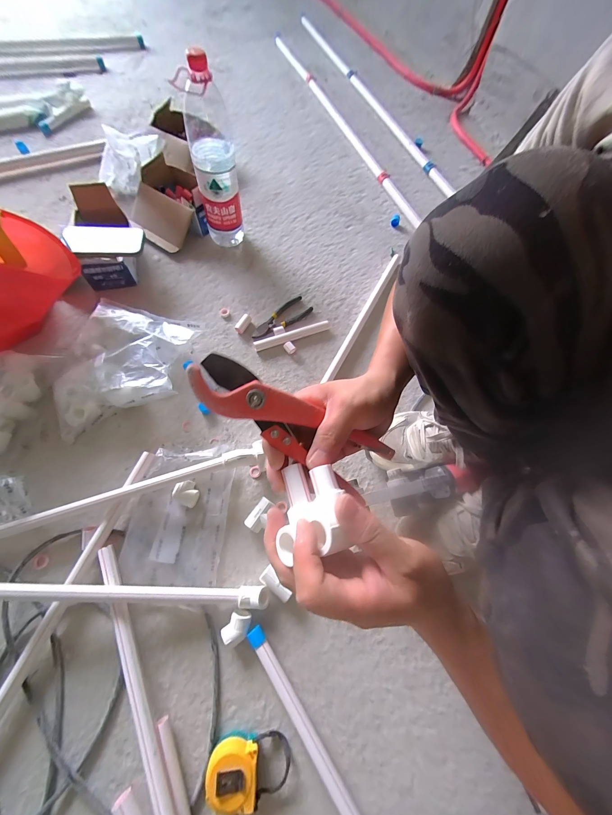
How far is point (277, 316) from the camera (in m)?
0.651
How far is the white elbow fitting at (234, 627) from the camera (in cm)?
43.0
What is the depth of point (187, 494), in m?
0.484
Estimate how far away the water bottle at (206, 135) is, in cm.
62.1
